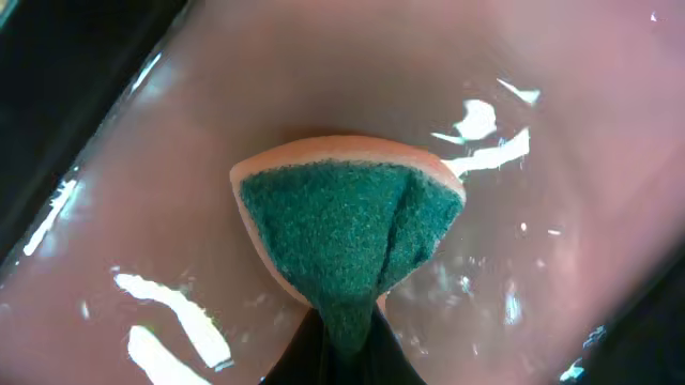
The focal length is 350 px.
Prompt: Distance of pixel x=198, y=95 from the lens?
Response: 10.3 centimetres.

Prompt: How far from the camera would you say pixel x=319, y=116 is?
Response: 10.7 centimetres.

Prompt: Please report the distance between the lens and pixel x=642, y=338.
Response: 11.6 centimetres.

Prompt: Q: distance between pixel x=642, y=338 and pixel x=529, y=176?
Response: 6.7 centimetres.

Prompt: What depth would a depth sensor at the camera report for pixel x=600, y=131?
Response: 11.4 centimetres.

